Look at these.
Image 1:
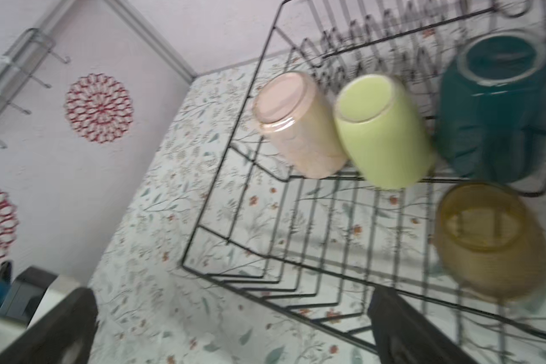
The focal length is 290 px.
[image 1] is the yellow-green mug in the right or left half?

Right

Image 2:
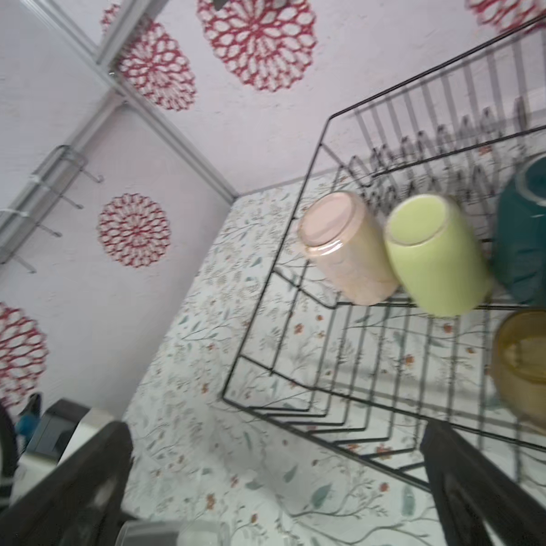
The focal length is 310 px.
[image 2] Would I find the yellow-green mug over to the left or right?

Right

